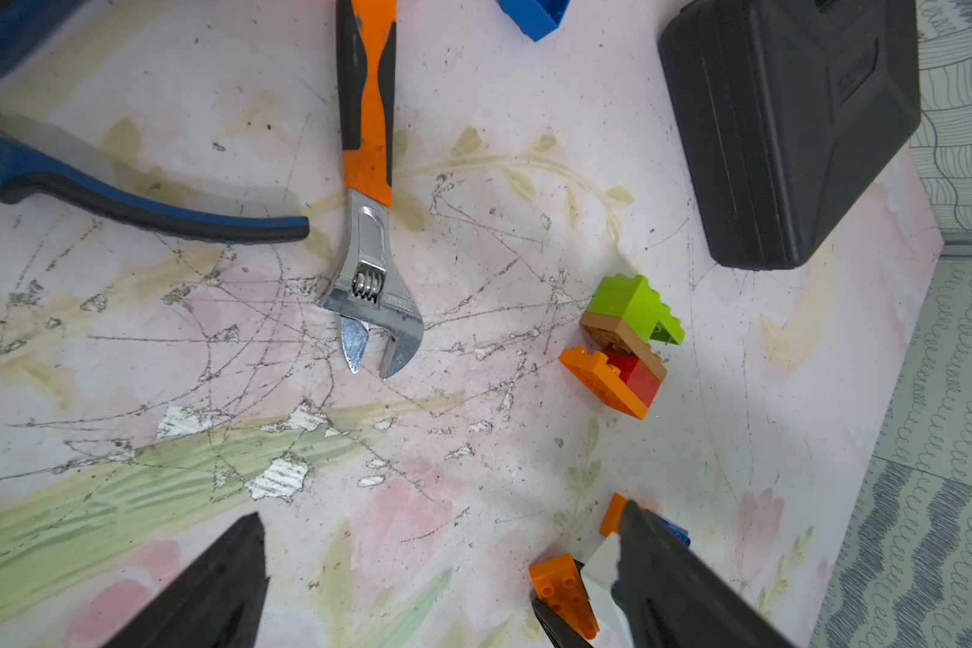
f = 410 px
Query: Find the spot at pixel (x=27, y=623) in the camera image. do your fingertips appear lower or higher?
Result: higher
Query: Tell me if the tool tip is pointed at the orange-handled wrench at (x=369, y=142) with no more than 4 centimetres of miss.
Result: no
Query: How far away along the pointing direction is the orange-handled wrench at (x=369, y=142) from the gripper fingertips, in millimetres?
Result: 141
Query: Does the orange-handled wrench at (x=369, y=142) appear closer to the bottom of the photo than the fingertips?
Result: no
